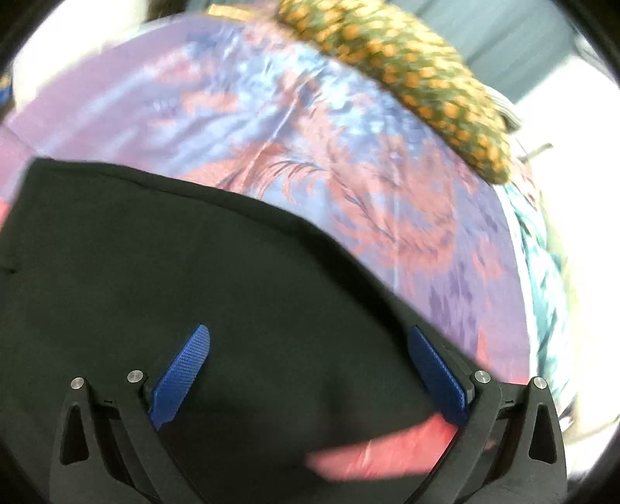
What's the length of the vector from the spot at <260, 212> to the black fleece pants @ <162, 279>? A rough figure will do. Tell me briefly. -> It comes to 0.10 meters.
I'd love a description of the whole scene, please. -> A large piece of black cloth, possibly a garment, covers much of the lower part of the view, with a gripper's two fingers reaching over it. Beneath it is a cloth patterned in purple, blue and pinkish red. Toward the top is a dark green item with yellow-orange spots, and there is some teal fabric at the right.
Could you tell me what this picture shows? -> A gripper with two blue-padded fingers is held over a piece of black fabric lying on a colorful patterned cloth.
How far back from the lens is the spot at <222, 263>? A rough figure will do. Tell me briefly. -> The camera is 0.17 meters from the spot at <222, 263>.
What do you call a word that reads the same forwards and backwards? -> It is called a palindrome.
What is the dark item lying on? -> It lies on a purple, blue and pink cloth with a leafy floral pattern.
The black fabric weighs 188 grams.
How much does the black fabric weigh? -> 188 grams
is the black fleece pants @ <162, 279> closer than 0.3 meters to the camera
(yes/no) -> yes
